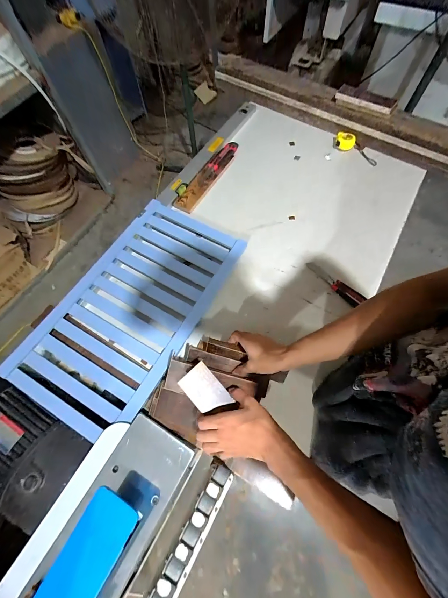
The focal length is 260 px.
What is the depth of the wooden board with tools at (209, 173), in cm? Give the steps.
Edges: (232, 142), (177, 208)
Physical size ~ 28.7 cm
Size in pixels = sqrt((232 - 177)**2 + (208 - 142)**2) = 86 px
Depth = focal length * physical size / size in pixels = 260 * 28.7 / 86 = 86.8 cm
